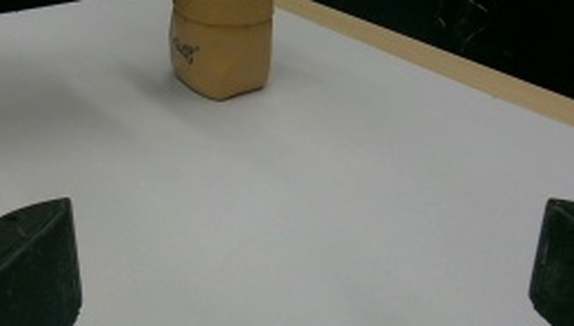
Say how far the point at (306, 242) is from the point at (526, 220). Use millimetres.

Between the point at (306, 242) and the point at (526, 220), the distance is 125 millimeters.

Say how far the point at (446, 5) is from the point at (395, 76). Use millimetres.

Between the point at (446, 5) and the point at (395, 76), the distance is 1419 millimeters.

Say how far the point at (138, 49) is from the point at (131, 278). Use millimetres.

Between the point at (138, 49) and the point at (131, 278), the distance is 272 millimeters.

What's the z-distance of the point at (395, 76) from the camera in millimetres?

The point at (395, 76) lies at roughly 417 millimeters from the camera.

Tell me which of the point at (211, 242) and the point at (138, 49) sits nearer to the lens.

For the point at (211, 242) versus the point at (138, 49), closer to the camera is the point at (211, 242).

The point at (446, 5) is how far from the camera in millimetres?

Measured from the camera, the point at (446, 5) is 1683 millimeters away.

